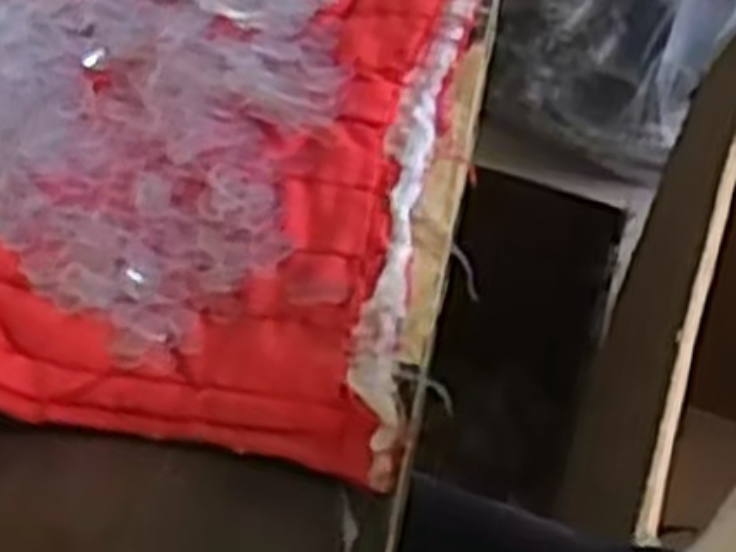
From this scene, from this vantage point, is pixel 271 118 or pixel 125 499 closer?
pixel 125 499

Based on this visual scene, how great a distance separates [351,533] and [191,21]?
198mm

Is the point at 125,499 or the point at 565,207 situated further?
the point at 565,207

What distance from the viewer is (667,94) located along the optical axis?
4.380 ft

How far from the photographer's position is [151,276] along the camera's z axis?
16.41 inches

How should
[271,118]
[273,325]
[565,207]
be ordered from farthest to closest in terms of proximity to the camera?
[565,207]
[271,118]
[273,325]

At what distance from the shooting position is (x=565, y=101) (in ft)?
4.630

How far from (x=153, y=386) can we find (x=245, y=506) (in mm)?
45

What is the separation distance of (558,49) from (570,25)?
0.031 metres

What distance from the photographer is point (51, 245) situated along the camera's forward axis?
0.422 m

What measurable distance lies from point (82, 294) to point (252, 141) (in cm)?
8.2

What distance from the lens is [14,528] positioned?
1.229 feet

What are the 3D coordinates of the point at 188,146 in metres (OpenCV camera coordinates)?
(-0.059, -0.043, 0.453)

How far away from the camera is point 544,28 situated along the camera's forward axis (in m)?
1.439

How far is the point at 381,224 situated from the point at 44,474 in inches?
5.18

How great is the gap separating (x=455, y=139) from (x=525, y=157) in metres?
0.978

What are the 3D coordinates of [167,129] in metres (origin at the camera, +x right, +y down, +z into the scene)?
(-0.067, -0.049, 0.455)

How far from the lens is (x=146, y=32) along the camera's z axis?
47.9 cm

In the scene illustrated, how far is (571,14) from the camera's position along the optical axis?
1448 mm

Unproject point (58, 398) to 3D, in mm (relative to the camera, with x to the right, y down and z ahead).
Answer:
(-88, 35, 391)

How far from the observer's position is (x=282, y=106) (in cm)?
46.5

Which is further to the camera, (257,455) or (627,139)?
(627,139)

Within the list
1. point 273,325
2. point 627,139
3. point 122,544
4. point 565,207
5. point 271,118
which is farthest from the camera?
point 627,139
